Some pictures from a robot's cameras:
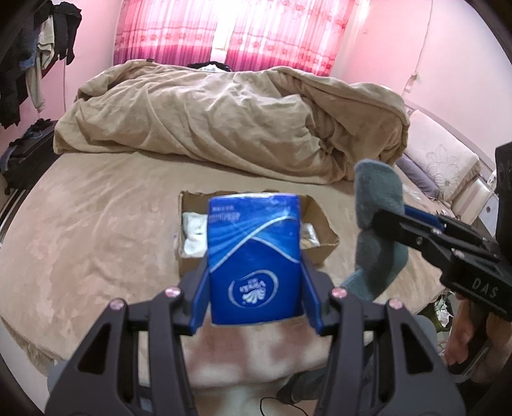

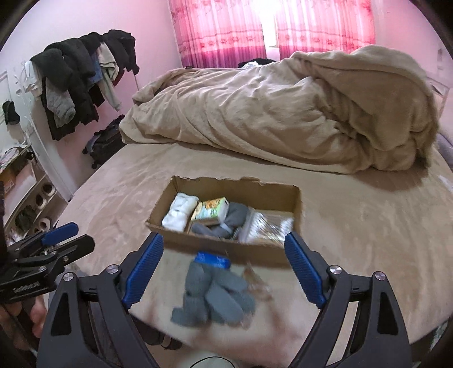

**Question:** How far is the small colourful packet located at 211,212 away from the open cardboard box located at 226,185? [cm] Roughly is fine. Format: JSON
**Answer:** {"value_cm": 6}

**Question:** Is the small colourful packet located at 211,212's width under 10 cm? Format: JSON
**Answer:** {"value": true}

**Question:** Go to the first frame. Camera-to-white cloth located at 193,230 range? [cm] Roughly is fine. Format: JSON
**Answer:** {"value_cm": 29}

